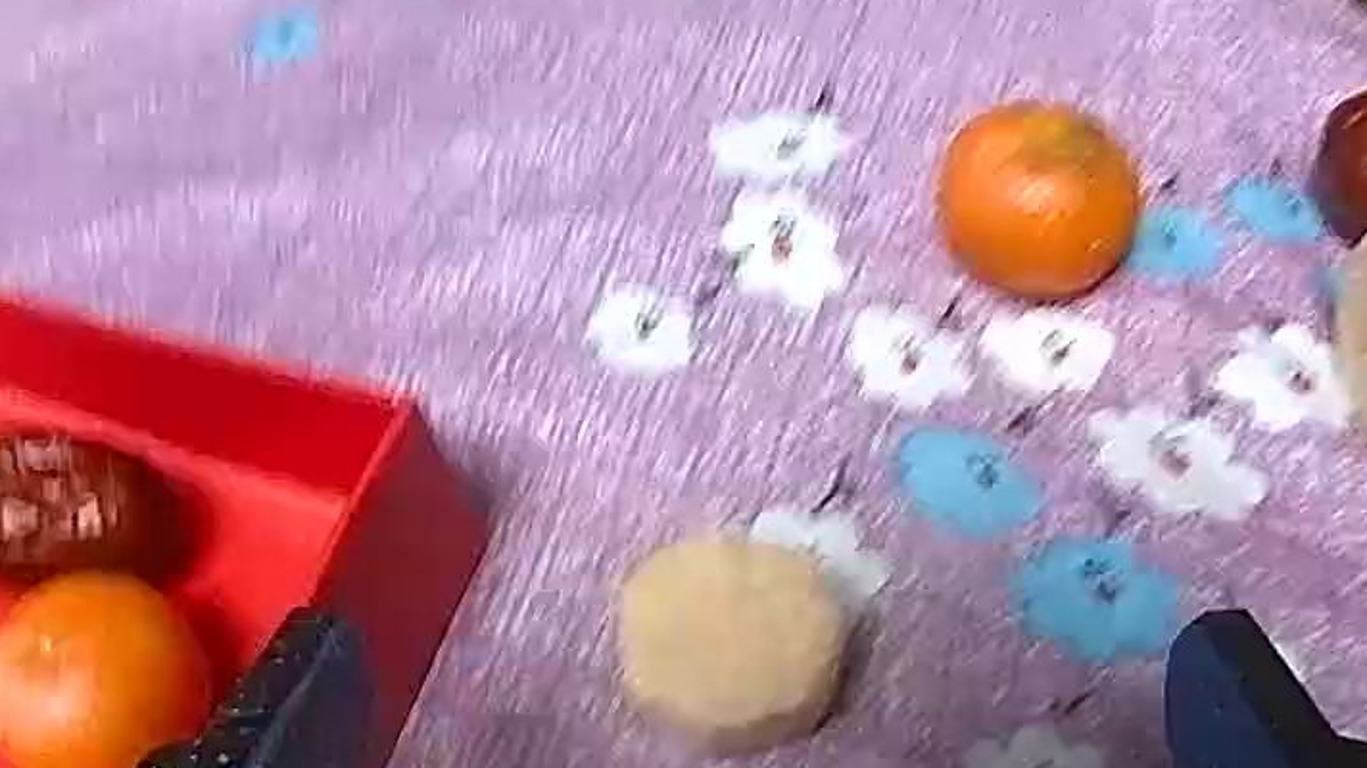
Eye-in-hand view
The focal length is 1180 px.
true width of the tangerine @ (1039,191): 0.03 m
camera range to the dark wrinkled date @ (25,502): 0.15 m
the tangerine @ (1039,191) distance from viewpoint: 0.18 m
